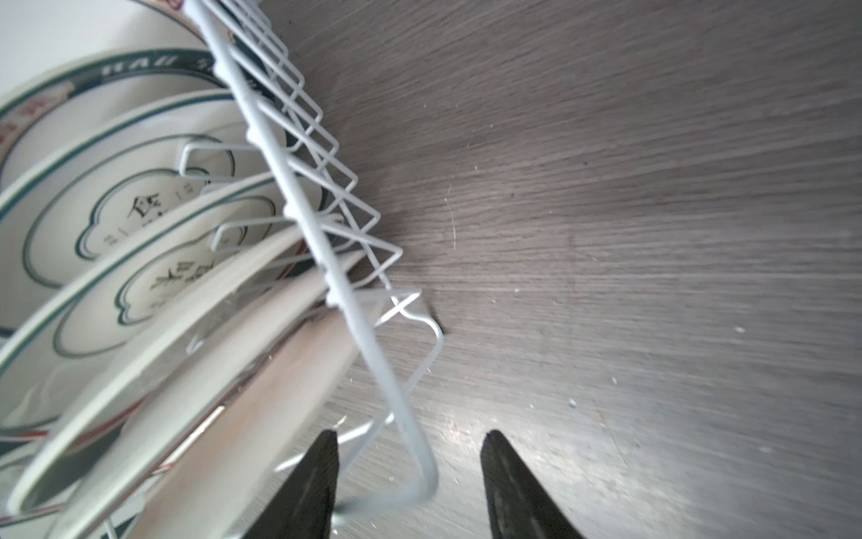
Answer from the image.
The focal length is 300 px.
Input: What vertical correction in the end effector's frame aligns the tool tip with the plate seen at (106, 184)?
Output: Up: 6.3 centimetres
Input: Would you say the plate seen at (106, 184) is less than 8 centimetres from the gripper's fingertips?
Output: No
